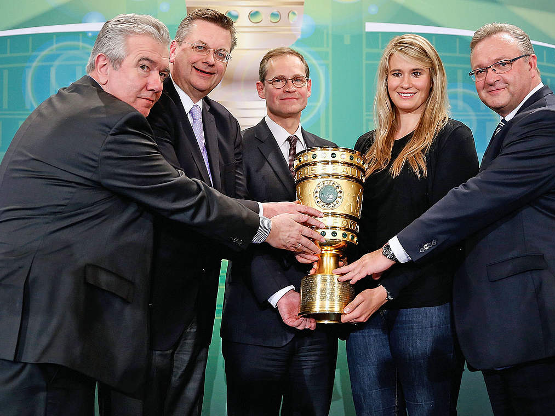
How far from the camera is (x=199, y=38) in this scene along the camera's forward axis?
2.61 metres

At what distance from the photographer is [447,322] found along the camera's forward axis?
231 centimetres

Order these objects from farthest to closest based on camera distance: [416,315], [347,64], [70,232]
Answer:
1. [347,64]
2. [416,315]
3. [70,232]

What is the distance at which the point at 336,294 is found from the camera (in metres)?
2.29

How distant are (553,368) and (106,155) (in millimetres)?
1687

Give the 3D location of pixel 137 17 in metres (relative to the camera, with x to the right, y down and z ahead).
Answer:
(-0.51, -0.70, 2.12)

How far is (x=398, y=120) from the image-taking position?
260cm

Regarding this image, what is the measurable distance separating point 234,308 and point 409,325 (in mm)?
761

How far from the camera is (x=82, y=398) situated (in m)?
1.85

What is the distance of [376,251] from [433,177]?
389 mm

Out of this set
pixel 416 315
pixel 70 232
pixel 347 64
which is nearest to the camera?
pixel 70 232

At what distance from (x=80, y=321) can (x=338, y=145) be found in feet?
7.68

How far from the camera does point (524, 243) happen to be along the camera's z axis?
2037mm

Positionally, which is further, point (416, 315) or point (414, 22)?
point (414, 22)

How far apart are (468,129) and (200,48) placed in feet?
4.05

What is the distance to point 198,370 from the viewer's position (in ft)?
8.04

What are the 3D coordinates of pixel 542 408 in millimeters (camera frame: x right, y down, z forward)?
(929, 705, 2003)

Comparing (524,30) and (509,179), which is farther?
(524,30)

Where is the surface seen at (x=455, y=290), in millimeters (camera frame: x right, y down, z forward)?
(683, 319, 2203)

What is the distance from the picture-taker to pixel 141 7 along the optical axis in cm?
380

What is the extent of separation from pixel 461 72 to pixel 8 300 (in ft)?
10.4

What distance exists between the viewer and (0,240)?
1.77m
